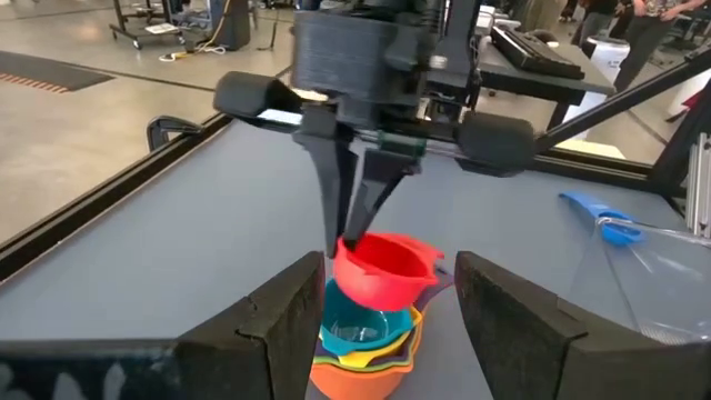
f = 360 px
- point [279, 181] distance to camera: 19.2 inches
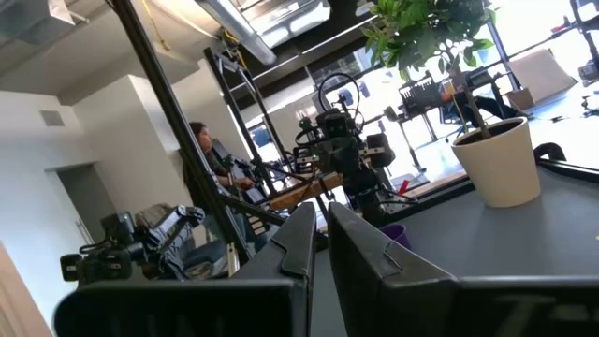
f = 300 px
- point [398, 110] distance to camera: 166.9 inches
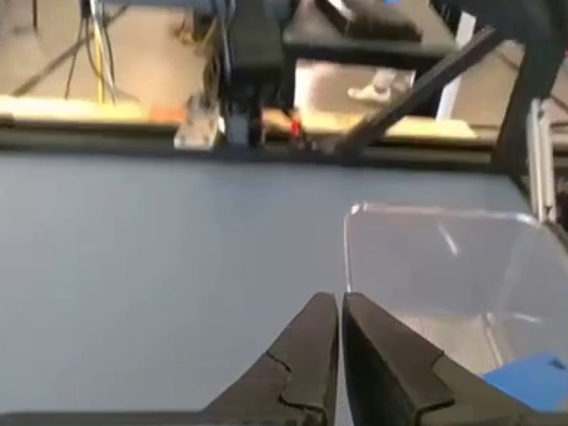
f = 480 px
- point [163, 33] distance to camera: 158.0 inches
